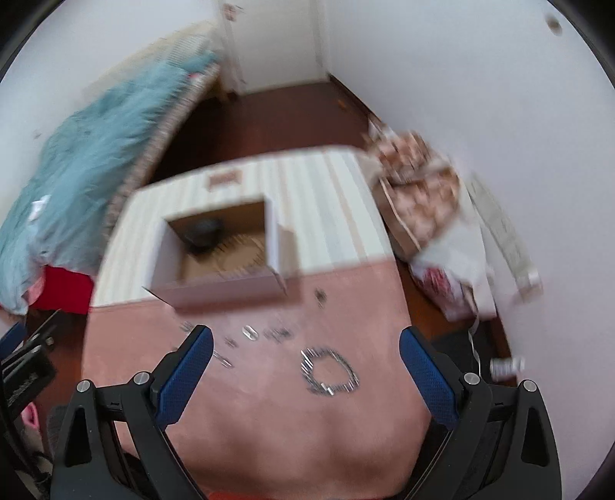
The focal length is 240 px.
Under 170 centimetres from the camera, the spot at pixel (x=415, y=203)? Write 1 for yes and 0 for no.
1
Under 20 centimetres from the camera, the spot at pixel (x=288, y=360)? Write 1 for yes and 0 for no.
0
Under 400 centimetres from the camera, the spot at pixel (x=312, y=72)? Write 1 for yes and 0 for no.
1
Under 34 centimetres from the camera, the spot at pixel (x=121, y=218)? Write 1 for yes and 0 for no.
0
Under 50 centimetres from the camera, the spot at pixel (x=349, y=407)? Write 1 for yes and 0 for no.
1
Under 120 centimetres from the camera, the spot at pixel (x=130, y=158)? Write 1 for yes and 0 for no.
1
